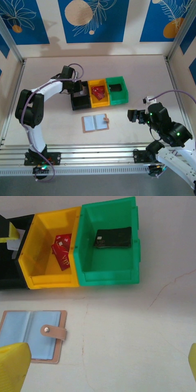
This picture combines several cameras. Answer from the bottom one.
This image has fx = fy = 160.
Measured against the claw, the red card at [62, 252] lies left.
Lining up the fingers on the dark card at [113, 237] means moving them 0.4 inches to the right and 0.8 inches up.
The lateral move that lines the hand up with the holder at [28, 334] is 6.5 inches to the left.
